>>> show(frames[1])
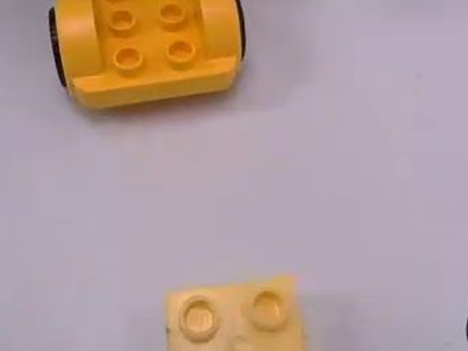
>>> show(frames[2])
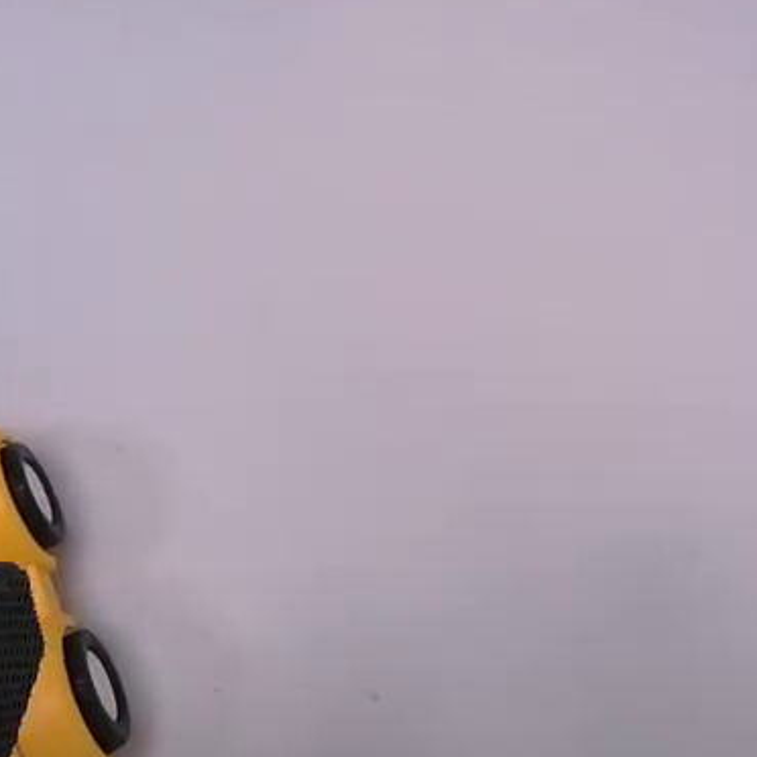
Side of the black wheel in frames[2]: left.
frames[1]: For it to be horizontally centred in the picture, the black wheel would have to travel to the right.
